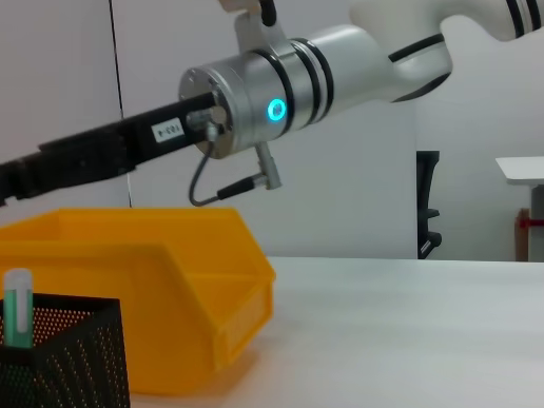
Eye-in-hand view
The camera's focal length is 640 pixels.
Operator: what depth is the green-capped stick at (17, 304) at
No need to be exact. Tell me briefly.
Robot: The green-capped stick at (17, 304) sits 34 centimetres from the camera.
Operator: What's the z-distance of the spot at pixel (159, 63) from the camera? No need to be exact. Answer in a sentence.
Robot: From the viewpoint of this photo, the spot at pixel (159, 63) is 88 centimetres away.
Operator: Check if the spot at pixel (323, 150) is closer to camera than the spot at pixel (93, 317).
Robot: nope
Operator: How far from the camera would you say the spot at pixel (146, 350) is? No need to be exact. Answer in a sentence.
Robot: The spot at pixel (146, 350) appears at a camera distance of 47 centimetres.
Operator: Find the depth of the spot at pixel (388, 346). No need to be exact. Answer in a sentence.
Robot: The spot at pixel (388, 346) is at a depth of 56 centimetres.
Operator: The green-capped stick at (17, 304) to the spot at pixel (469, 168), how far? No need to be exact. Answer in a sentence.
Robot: Taking depth into account, the green-capped stick at (17, 304) and the spot at pixel (469, 168) are 223 centimetres apart.
